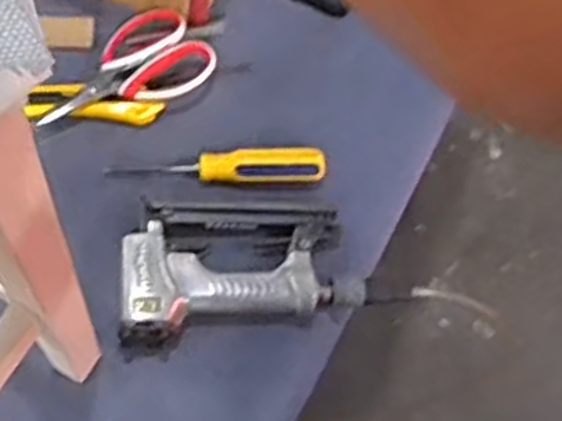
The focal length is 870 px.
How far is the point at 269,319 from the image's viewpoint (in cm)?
75.4

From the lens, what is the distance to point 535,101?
1.019ft

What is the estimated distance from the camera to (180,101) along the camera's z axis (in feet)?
2.725

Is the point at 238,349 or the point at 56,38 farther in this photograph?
the point at 56,38

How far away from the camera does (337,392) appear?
1.553m

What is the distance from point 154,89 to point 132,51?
0.055 m

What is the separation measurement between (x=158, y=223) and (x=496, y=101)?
0.475 metres

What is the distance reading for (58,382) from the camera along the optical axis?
718mm

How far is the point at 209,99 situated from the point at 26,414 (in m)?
0.340

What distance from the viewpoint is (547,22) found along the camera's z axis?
0.936ft

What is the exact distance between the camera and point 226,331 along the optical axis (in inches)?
29.66

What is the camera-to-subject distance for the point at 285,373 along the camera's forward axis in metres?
0.772

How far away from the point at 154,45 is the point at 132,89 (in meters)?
0.059

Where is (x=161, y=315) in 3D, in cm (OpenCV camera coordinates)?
(-10.1, 8.8, 72.0)

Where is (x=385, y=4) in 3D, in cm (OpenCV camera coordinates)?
(3.2, -6.5, 28.6)

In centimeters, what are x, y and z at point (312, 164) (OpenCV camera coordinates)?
(2.7, -4.2, 80.9)

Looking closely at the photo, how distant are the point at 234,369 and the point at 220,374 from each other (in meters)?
0.013

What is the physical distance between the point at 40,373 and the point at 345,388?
36.50 inches

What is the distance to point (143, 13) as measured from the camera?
0.868 metres

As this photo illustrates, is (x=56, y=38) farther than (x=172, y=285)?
Yes
